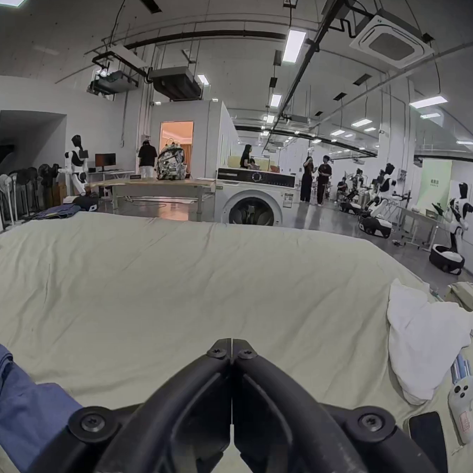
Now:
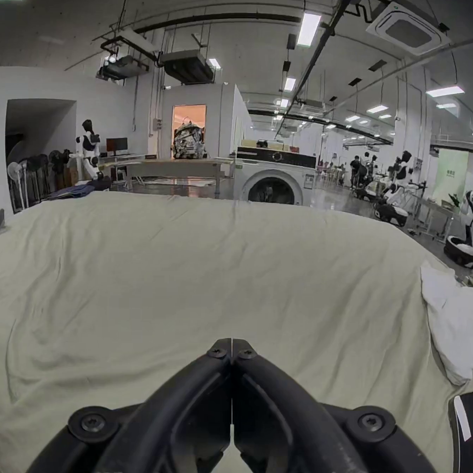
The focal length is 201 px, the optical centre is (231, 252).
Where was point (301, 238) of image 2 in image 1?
[270, 261]
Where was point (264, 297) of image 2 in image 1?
[224, 321]
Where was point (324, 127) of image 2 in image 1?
[309, 142]
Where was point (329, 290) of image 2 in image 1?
[287, 313]
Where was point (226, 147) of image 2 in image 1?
[213, 163]
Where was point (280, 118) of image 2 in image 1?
[266, 134]
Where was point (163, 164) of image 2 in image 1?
[146, 185]
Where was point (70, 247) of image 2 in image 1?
[56, 270]
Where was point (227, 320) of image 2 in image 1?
[188, 341]
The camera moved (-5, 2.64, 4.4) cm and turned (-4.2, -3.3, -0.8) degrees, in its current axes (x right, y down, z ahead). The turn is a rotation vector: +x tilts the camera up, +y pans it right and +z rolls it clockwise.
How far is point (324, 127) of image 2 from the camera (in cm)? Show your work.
In image 1: (309, 142)
Lens distortion: too large to triangulate
Depth by eye ~ 593.9 cm
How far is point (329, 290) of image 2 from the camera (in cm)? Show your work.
In image 1: (287, 313)
Lens distortion: too large to triangulate
Depth by eye ~ 35.3 cm
